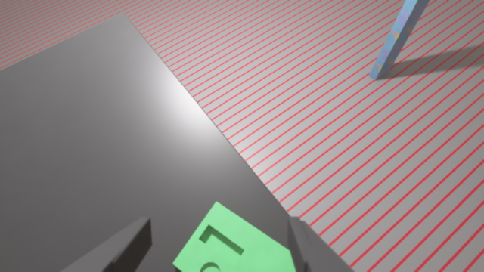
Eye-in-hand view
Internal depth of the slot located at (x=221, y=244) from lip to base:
0.01 m
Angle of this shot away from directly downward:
30°
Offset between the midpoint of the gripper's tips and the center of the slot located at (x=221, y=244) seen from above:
0.05 m
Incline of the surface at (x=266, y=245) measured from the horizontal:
0°
